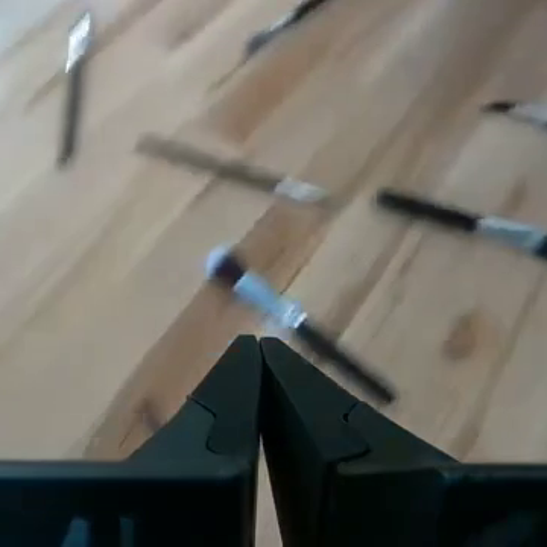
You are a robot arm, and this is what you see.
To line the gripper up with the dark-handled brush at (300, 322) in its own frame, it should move 4.0 centimetres right and 7.7 centimetres down.
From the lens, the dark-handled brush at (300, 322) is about 31.1 centimetres away.
